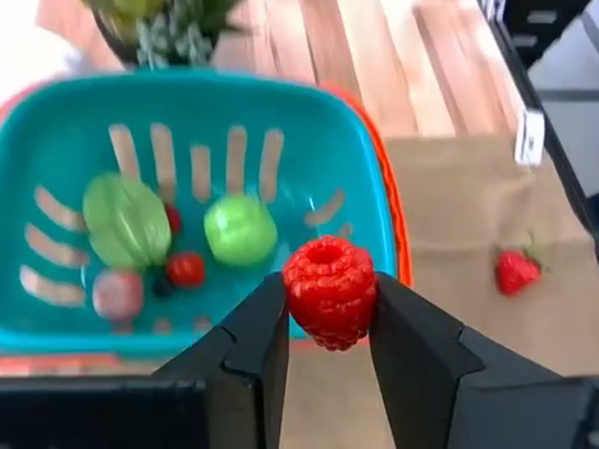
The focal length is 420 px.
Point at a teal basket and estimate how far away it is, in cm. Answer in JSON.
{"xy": [219, 127], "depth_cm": 28.3}
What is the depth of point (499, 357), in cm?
6.3
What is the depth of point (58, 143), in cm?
25.6
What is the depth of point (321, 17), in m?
0.439
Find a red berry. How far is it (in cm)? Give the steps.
Location: (329, 276)
Endpoints: (329, 237), (329, 349)
Span in pixels = 349 − 237 = 112 px
Physical span ≈ 2.7 cm
Depth = focal length × physical span / span in pixels = 420 × 2.7 / 112 = 10.1 cm
